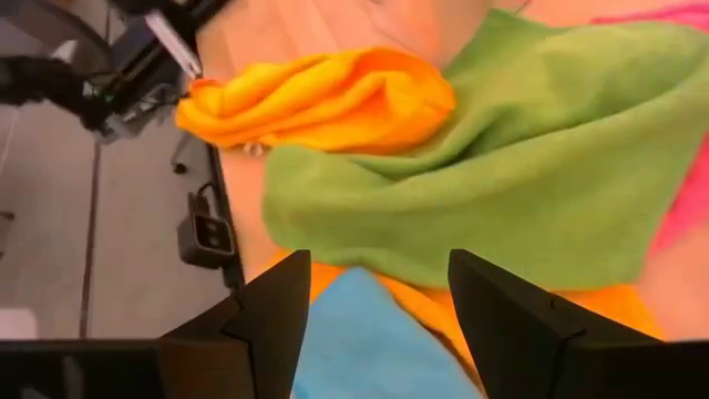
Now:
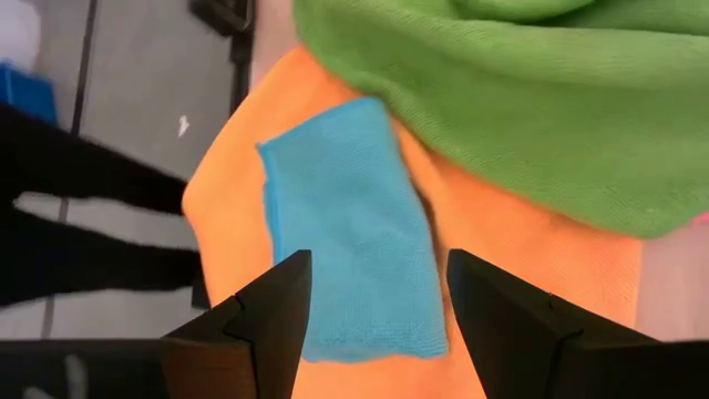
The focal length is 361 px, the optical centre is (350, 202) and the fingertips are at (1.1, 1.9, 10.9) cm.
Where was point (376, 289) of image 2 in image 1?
out of view
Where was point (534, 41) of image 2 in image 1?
[450, 176]
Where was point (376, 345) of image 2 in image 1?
out of view
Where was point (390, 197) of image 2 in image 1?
[405, 343]
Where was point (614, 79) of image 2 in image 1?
[518, 178]
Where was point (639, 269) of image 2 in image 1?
[646, 306]
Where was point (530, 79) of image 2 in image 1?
[463, 202]
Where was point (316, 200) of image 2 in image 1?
[336, 365]
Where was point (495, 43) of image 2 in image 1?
[425, 188]
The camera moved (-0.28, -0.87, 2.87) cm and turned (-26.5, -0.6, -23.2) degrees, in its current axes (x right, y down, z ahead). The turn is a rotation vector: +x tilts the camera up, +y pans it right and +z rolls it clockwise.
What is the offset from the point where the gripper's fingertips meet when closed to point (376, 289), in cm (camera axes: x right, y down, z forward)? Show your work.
In image 1: out of view, so can't triangulate
Depth by eye ≈ 21.4 cm
Right of the camera = (x − centre x) × depth ÷ focal length = (376 − 350) × 21.4 ÷ 361 = 1.5 cm
Down from the camera = (y − centre y) × depth ÷ focal length = (289 − 202) × 21.4 ÷ 361 = 5.2 cm
From the fingertips = (right, down, depth) − fingertips = (1.5, 5.2, 21.4) − (1.1, 1.9, 10.9) = (0.4, 3.3, 10.5) cm
Between the fingers? no
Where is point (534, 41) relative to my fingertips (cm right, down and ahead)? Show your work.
In image 1: (450, 176)
Lens distortion: small, but the point shifts too little to triangulate reliably
Depth by eye ≈ 18.3 cm
Right of the camera = (x − centre x) × depth ÷ focal length = (534 − 350) × 18.3 ÷ 361 = 9.3 cm
Down from the camera = (y − centre y) × depth ÷ focal length = (41 − 202) × 18.3 ÷ 361 = -8.2 cm
From the fingertips = (right, down, depth) − fingertips = (9.3, -8.2, 18.3) − (1.1, 1.9, 10.9) = (8.2, -10.1, 7.4) cm
Between the fingers? no
